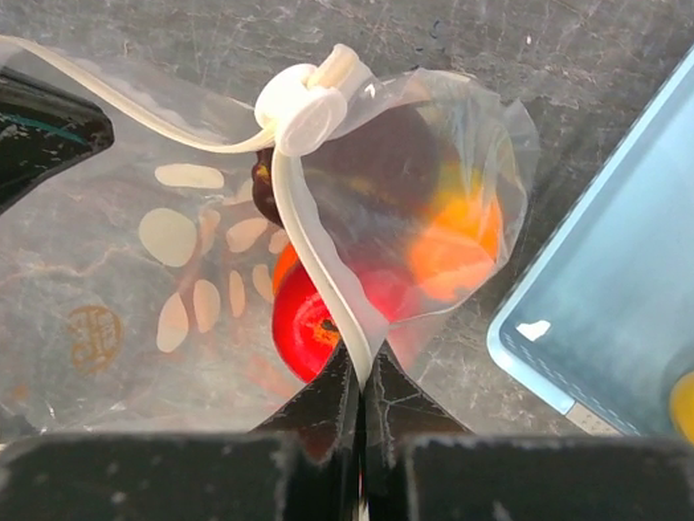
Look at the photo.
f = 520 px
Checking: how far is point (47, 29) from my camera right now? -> It's roughly 43.9 centimeters from the lens.
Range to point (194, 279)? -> Depth: 41.7 centimeters.
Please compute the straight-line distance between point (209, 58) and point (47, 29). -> Roughly 14.5 centimeters in a straight line.
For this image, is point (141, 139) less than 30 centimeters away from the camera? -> no
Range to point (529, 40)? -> The camera is 37.0 centimeters from point (529, 40).
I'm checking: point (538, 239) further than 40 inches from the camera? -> no
